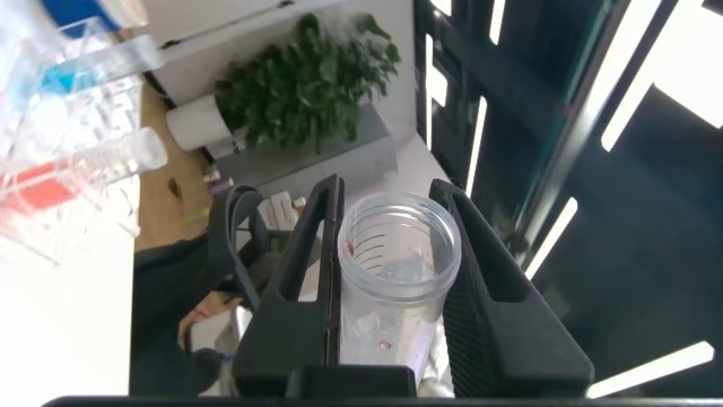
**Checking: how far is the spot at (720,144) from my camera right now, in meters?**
2.439 meters

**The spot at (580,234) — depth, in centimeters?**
399.5 centimeters

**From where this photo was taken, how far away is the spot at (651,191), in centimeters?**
303.5 centimeters

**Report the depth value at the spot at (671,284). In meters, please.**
3.250 meters

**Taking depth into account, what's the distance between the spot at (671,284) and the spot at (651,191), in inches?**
36.3 inches

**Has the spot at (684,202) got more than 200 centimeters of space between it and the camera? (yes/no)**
Yes

